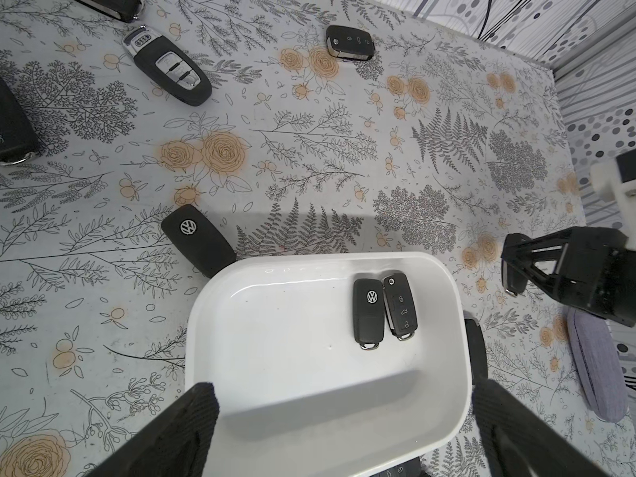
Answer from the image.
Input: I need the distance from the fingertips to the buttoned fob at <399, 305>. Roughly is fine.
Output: The buttoned fob at <399, 305> sits 22 centimeters from the gripper's fingertips.
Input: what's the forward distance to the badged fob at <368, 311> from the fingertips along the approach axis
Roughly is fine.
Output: The along-axis distance from the fingertips to the badged fob at <368, 311> works out to 16 centimeters.
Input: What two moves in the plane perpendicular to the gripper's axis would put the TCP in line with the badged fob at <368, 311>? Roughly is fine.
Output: Aligning the claw with the badged fob at <368, 311> in the gripper frame takes 3 centimeters to the right and 10 centimeters down.
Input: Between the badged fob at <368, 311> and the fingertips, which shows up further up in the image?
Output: In the image, the badged fob at <368, 311> appears further up.
